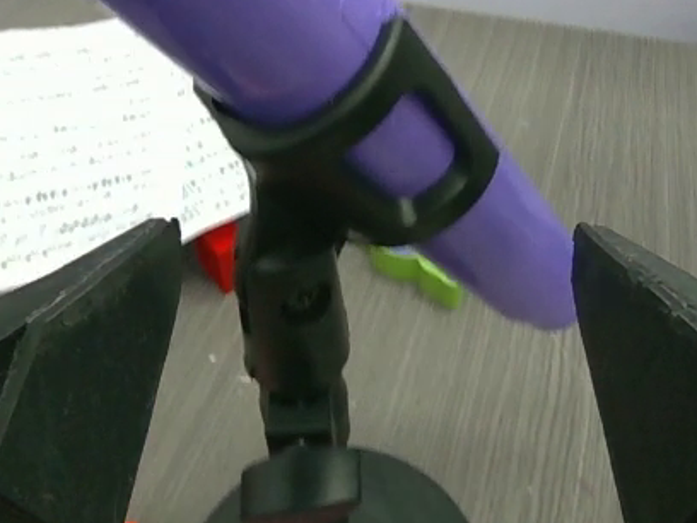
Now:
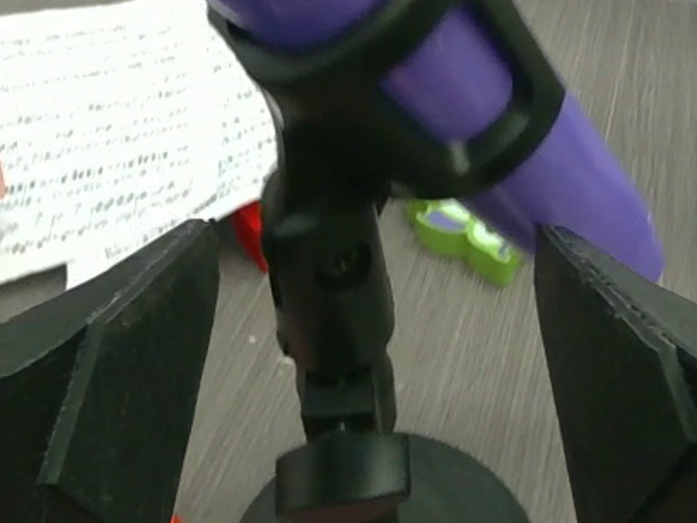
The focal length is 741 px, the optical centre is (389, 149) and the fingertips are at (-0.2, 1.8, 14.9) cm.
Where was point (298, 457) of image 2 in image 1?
[266, 469]
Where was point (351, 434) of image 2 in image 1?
[309, 449]
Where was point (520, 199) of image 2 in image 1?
[462, 243]
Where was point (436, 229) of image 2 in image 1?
[390, 255]
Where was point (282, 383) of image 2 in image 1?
[243, 402]
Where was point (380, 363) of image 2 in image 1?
[336, 385]
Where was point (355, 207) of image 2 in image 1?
[318, 251]
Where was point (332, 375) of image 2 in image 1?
[292, 396]
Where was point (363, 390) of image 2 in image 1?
[320, 410]
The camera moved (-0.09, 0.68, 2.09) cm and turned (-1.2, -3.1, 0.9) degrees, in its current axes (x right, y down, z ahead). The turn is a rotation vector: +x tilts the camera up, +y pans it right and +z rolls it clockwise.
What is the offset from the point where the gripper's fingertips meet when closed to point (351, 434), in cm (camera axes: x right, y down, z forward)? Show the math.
Same point in image 1: (309, 449)
Lens distortion: small
Without the rotation = (309, 449) rotated by (1.2, 3.1, -0.9) degrees = (354, 431)
Disparity in x = 354 - 351 = 3 px, too small to triangulate
Depth ≈ 14.4 cm
Right of the camera = (x - centre x) * depth / focal length = (351 - 389) * 14.4 / 741 = -0.7 cm
Down from the camera = (y - centre y) * depth / focal length = (434 - 149) * 14.4 / 741 = 5.5 cm
From the fingertips = (right, down, depth) - fingertips = (-0.7, 5.5, 14.4) - (-0.2, 1.8, 14.9) = (-0.5, 3.7, -0.5) cm
Between the fingers? no
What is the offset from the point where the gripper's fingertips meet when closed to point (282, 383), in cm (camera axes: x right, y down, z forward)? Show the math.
Same point in image 1: (243, 402)
Lens distortion: small
Without the rotation = (243, 402) rotated by (1.2, 3.1, -0.9) degrees = (289, 385)
Disparity in x = 289 - 282 = 7 px, too small to triangulate
Depth ≈ 31.9 cm
Right of the camera = (x - centre x) * depth / focal length = (282 - 389) * 31.9 / 741 = -4.6 cm
Down from the camera = (y - centre y) * depth / focal length = (383 - 149) * 31.9 / 741 = 10.1 cm
From the fingertips = (right, down, depth) - fingertips = (-4.6, 10.1, 31.9) - (-0.2, 1.8, 14.9) = (-4.4, 8.3, 17.0) cm
Between the fingers? no
